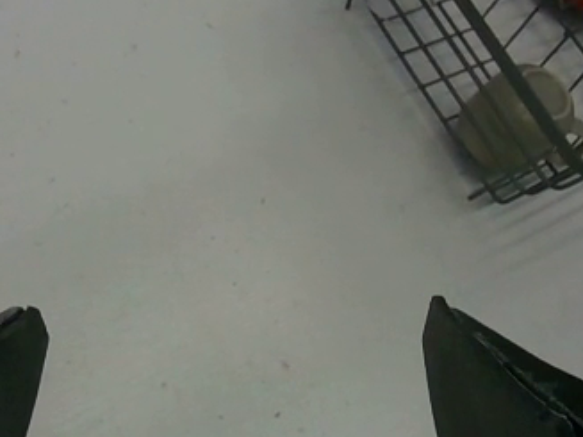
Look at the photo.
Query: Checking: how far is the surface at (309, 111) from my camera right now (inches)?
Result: Close to 19.2 inches.
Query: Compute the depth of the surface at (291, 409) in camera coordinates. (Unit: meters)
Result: It's roughly 0.398 meters from the lens.
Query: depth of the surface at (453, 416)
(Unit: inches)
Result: It's roughly 5.2 inches from the lens.
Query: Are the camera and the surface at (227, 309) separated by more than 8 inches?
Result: Yes
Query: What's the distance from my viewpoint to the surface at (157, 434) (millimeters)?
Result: 368 millimeters, roughly.
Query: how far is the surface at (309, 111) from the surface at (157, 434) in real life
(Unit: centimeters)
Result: About 24.0 centimeters apart.
